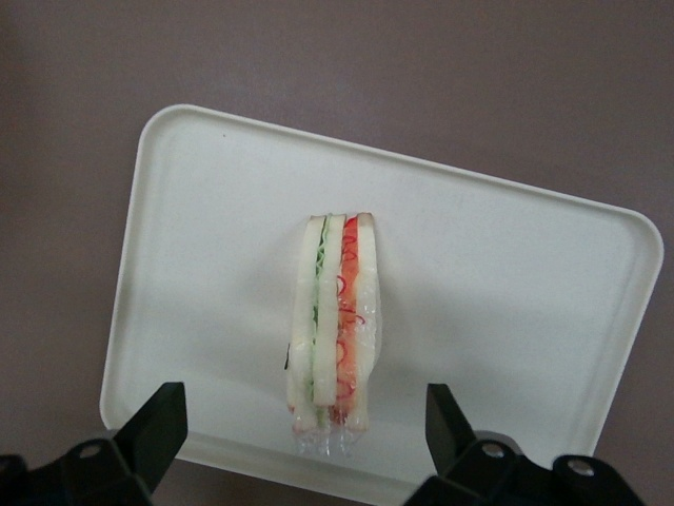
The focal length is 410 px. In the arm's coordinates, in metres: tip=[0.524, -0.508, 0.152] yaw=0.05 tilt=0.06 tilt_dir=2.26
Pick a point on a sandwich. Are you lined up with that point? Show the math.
Sandwich: at (334, 338)
Spot straight below the gripper: (321, 337)
Offset right in the image ≈ 0.007 m
Offset up in the image ≈ -0.001 m
Image right, in the arm's axes = (cos(yaw), sin(yaw)) = (cos(0.05), sin(0.05)) = (0.999, 0.050)
Image up, in the arm's axes = (-sin(yaw), cos(yaw)) = (-0.050, 0.999)
Move = offset right * image right + offset up * image up = 0.007 * (0.999, 0.050) + (-0.001) * (-0.050, 0.999) = (0.007, -0.001) m
Goal = tip + move = (0.524, -0.508) + (0.007, -0.001) = (0.531, -0.509) m
Distance to move = sqrt(0.007^2 + (-0.001)^2) = 0.007 m
Lined up (within 0.02 m)? 0.007 < 0.02, so yes
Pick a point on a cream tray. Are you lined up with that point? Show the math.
Cream tray: at (506, 274)
Spot straight below the gripper: (321, 337)
Offset right in the image ≈ 0.129 m
Offset up in the image ≈ 0.023 m
Image right, in the arm's axes = (cos(yaw), sin(yaw)) = (cos(0.05), sin(0.05)) = (0.999, 0.050)
Image up, in the arm's axes = (-sin(yaw), cos(yaw)) = (-0.050, 0.999)
Move = offset right * image right + offset up * image up = 0.129 * (0.999, 0.050) + 0.023 * (-0.050, 0.999) = (0.128, 0.029) m
Goal = tip + move = (0.524, -0.508) + (0.128, 0.029) = (0.652, -0.479) m
Distance to move = sqrt(0.128^2 + 0.029^2) = 0.131 m
Lined up (within 0.02 m)? 0.131 >= 0.02, so no
